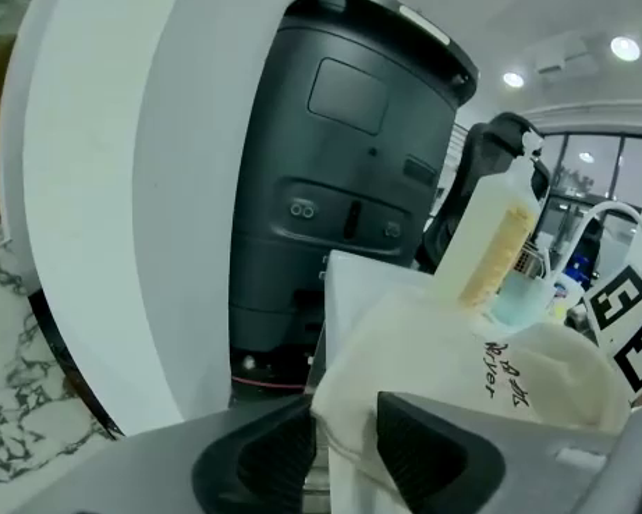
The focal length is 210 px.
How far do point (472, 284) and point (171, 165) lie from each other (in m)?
0.390

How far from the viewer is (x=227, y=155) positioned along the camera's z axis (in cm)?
29.4

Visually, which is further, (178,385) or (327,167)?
(327,167)

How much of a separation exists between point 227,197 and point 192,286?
0.499 feet

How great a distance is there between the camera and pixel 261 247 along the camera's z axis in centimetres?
45.3

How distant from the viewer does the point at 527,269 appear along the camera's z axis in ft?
1.028

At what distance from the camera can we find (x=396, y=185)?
47.1 centimetres

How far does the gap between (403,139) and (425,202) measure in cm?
17.5

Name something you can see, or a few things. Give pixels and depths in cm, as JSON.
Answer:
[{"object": "black machine", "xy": [336, 180], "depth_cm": 43.4}]

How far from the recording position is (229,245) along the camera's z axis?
1.270 feet

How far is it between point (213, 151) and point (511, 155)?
101.2 centimetres

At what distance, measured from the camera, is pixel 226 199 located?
333mm

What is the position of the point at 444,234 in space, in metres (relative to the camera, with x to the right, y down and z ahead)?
(0.539, -0.111, 0.832)

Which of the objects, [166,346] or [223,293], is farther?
[223,293]

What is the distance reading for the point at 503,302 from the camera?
1.038 ft

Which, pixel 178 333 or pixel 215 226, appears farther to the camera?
pixel 215 226

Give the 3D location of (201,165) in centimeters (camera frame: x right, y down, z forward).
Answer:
(-14.1, -11.0, 23.0)

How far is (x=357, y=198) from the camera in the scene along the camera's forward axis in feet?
1.499
